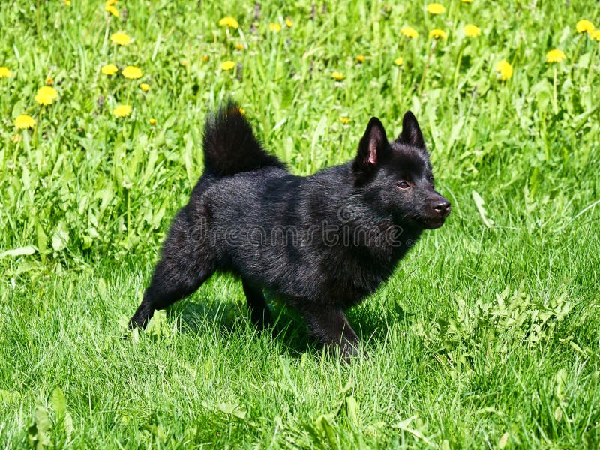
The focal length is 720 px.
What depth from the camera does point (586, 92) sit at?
561 cm

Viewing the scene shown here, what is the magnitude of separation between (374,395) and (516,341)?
647 mm

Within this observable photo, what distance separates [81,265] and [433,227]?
2.27 metres

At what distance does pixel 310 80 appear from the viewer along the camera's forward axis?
6.07 meters

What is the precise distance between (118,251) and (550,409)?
2.87m

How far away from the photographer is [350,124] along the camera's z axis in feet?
18.4

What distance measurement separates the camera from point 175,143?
5.15 metres

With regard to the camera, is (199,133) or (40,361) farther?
(199,133)

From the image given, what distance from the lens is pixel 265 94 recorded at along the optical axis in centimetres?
562

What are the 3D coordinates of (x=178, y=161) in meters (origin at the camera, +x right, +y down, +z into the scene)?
(-0.85, -0.44, 5.02)

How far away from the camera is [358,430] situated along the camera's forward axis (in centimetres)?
256

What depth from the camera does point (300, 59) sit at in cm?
620

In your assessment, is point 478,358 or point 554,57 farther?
point 554,57

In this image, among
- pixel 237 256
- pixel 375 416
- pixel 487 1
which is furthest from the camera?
pixel 487 1

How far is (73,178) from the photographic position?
467 cm

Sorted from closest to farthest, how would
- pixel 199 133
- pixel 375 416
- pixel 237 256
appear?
pixel 375 416, pixel 237 256, pixel 199 133

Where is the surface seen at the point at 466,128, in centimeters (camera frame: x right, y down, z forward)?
(128, -74, 548)

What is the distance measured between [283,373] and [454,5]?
15.5ft

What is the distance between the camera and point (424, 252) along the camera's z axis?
433cm

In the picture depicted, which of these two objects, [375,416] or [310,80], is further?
[310,80]

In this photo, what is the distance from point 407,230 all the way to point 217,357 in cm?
106

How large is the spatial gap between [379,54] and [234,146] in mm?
2751

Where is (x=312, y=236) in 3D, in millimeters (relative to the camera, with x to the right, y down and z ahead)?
(58, 54, 3342)
